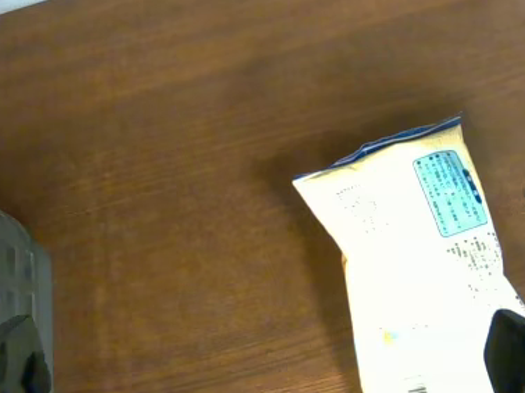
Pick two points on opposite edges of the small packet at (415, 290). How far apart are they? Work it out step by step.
Physical size: about 10.8 cm
Opposite edges: (351, 311), (501, 262)
Size in the image = sqrt((501 - 351)^2 + (311 - 262)^2) = 158 px
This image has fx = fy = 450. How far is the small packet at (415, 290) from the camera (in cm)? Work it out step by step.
Depth = focal length * physical size / size in the image = 450 * 10.8 / 158 = 30.8 cm
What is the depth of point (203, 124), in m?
0.41
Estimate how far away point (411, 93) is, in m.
0.39
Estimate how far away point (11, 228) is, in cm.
33.4
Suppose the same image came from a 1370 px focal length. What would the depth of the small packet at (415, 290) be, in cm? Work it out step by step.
Depth = focal length * physical size / size in the image = 1370 * 10.8 / 158 = 93.6 cm
